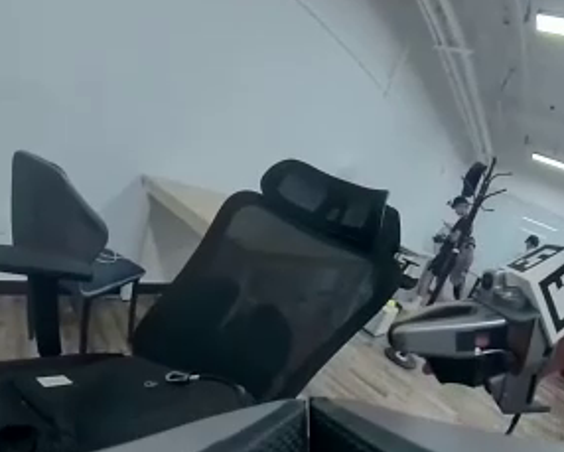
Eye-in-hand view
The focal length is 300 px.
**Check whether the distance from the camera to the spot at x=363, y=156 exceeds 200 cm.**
yes

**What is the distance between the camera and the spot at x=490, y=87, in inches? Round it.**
139

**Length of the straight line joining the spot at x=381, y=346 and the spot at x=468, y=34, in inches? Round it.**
138

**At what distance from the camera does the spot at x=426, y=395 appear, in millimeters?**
1728

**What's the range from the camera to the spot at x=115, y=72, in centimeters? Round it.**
128

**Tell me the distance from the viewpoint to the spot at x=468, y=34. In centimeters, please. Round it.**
274

